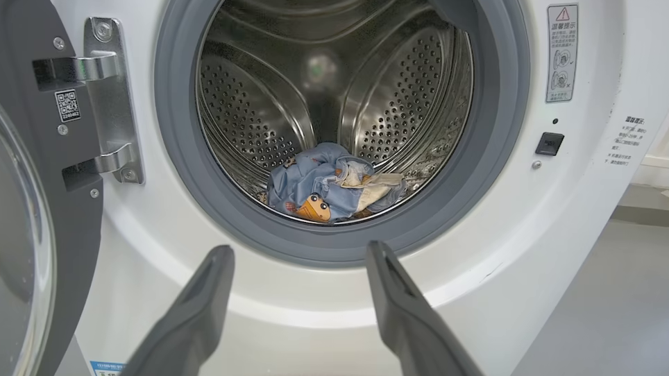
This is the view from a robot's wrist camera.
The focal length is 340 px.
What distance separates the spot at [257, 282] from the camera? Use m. 0.369 metres
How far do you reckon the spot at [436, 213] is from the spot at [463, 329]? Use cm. 16.5 centimetres
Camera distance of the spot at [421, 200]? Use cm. 38.0 centimetres
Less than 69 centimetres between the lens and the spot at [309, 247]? yep
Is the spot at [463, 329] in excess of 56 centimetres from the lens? nope
